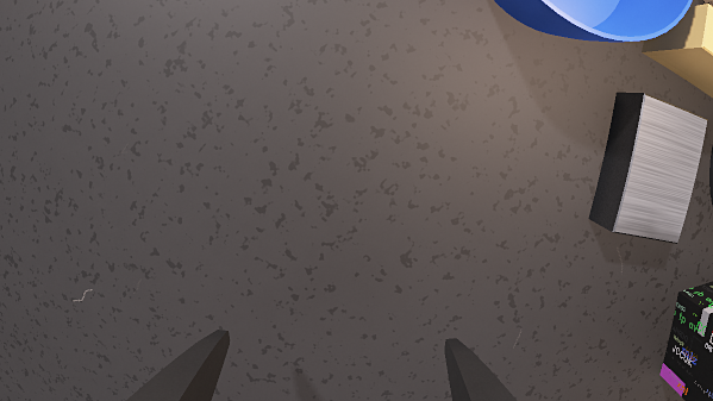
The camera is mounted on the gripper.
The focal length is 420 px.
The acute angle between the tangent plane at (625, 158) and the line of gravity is 1 deg.
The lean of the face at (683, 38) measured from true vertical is 0 deg.
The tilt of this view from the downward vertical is 14 deg.
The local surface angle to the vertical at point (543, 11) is 4 deg.
